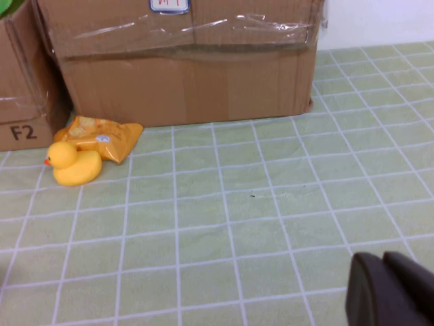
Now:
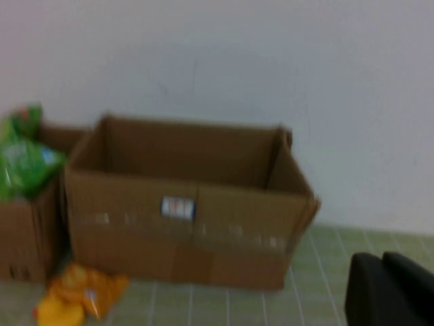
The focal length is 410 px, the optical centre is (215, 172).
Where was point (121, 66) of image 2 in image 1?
out of view
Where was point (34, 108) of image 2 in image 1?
out of view
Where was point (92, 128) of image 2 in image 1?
out of view
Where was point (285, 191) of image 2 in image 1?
out of view
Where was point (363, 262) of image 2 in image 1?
on the gripper
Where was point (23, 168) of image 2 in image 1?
out of view
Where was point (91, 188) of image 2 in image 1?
out of view
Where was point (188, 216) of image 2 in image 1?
[184, 5]
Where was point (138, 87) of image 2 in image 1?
out of view
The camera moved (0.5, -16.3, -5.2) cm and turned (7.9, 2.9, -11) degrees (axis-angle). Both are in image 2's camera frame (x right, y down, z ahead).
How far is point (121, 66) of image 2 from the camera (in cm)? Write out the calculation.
In image 1: out of view, so can't triangulate
Estimated depth: about 59.1 cm
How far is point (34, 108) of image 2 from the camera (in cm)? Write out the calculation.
In image 1: out of view, so can't triangulate
Estimated depth: about 62.7 cm
